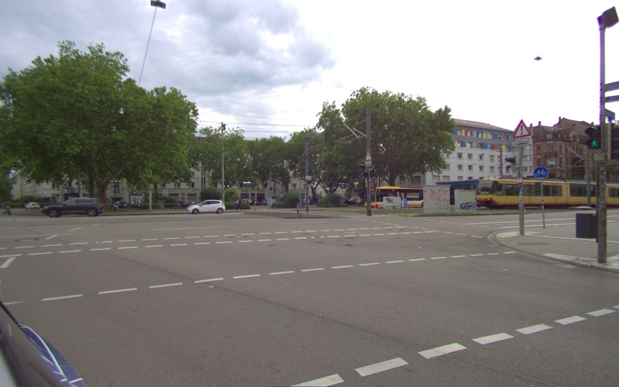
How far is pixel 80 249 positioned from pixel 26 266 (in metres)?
2.35

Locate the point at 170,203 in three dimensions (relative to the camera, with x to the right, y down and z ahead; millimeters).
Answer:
(-24150, 1907, 57967)

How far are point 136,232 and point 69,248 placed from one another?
4.87 m

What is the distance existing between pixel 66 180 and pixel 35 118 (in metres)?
36.9

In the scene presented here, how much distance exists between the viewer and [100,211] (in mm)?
29258

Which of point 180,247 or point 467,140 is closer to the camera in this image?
point 180,247

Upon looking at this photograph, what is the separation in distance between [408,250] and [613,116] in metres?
5.87

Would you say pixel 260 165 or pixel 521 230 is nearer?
pixel 521 230

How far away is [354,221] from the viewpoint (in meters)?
20.3

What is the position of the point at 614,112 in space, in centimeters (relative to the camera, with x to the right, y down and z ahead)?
(755, -189, 784)

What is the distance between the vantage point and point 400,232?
14498 mm

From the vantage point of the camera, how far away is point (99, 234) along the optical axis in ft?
45.0

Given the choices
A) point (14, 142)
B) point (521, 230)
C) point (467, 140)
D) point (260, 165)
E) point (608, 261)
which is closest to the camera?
point (608, 261)

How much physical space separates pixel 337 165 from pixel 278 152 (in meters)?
22.7

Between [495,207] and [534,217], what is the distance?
1486 centimetres

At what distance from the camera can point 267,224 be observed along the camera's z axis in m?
18.2

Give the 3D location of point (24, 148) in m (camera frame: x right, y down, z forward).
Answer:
(-28.98, -4.43, 33.33)

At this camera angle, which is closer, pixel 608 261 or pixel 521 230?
pixel 608 261

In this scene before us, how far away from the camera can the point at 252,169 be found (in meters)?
75.7

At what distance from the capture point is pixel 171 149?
39.2 m

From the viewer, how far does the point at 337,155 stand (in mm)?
56968

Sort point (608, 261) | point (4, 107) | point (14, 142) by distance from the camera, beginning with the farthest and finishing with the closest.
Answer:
1. point (4, 107)
2. point (14, 142)
3. point (608, 261)

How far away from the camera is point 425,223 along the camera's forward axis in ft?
61.8
